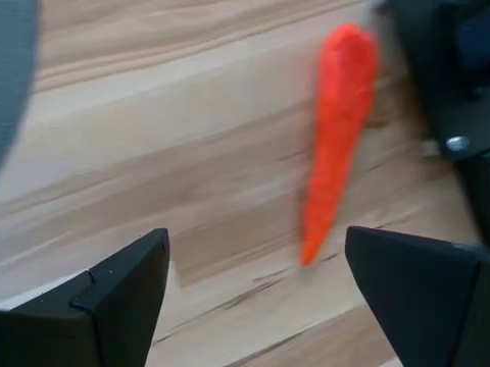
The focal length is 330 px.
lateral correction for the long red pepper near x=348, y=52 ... right
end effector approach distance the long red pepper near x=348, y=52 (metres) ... 0.13
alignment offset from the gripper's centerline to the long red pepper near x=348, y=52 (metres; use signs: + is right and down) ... (0.06, -0.06)
